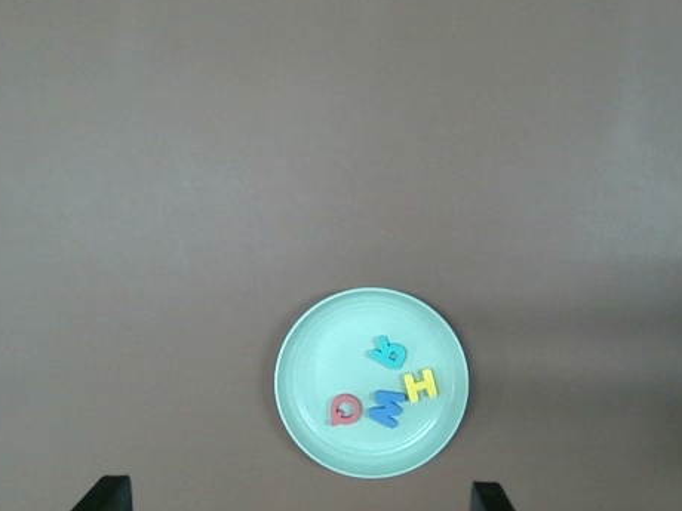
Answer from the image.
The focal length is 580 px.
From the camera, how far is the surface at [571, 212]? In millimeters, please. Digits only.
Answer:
605
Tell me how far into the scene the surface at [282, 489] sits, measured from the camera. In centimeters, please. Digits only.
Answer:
61.0
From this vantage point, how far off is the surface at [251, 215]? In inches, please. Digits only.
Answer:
24.0
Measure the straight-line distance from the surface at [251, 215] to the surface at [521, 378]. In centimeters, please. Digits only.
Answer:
33.5
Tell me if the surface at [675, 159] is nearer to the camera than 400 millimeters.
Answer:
no
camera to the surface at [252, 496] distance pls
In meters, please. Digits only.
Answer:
0.611
